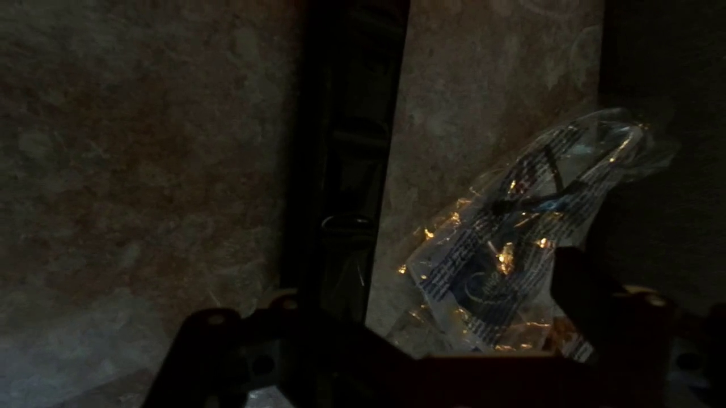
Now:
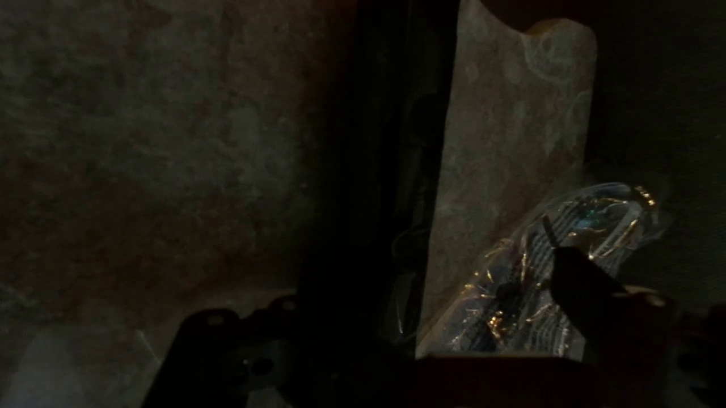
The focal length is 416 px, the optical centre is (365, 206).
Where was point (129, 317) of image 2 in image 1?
[168, 178]
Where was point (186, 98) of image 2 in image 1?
[200, 18]
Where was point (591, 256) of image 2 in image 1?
[585, 175]
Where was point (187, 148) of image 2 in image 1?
[203, 56]
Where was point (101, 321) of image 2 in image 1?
[149, 177]
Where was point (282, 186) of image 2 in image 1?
[279, 92]
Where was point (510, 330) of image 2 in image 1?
[501, 237]
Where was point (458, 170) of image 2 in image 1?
[447, 94]
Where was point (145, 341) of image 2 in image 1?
[180, 198]
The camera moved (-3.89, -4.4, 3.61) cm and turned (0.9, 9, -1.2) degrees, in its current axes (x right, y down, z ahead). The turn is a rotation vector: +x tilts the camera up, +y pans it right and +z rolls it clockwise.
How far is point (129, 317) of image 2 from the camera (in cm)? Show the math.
In image 1: (168, 178)
Lens distortion: small
Corrected for the turn = (168, 178) rotated by (-0.9, -9, 1.2) degrees = (82, 177)
Parallax in y = 177 - 317 = -140 px
Pixels from centre = 177 - 206 = -29 px
Depth = (focal length * move down - pixels from centre * move ahead) / parallax = (416 * (-4.4) - (-29) * 3.61) / (-140) = (-1830.4 - (-104.69)) / (-140) = -1725.71 / (-140) = 12.3 cm
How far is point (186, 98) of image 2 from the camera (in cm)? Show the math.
In image 1: (200, 18)
Lens distortion: small
Corrected for the turn = (200, 18) rotated by (-0.9, -9, 1.2) degrees = (125, 7)
Parallax in y = 7 - 98 = -91 px
Pixels from centre = 7 - 206 = -199 px
Depth = (focal length * move down - pixels from centre * move ahead) / parallax = (416 * (-4.4) - (-199) * 3.61) / (-91) = (-1830.4 - (-718.39)) / (-91) = -1112.01 / (-91) = 12.2 cm
